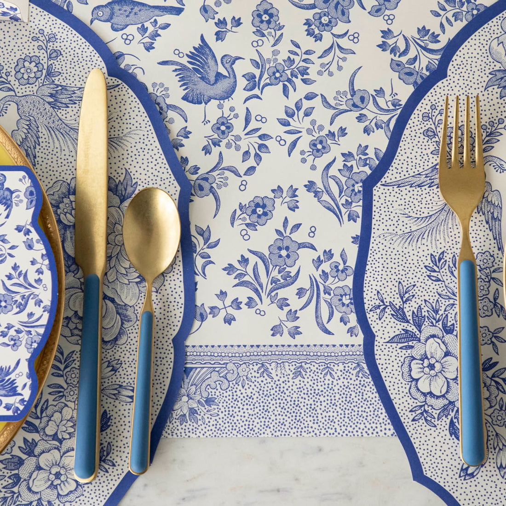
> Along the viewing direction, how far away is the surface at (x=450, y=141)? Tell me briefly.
That's 42.1 centimetres.
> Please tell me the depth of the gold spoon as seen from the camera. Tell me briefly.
Roughly 40.4 centimetres.
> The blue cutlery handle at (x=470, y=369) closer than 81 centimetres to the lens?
Yep
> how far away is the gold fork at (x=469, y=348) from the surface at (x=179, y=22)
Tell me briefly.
It comes to 25.9 centimetres.
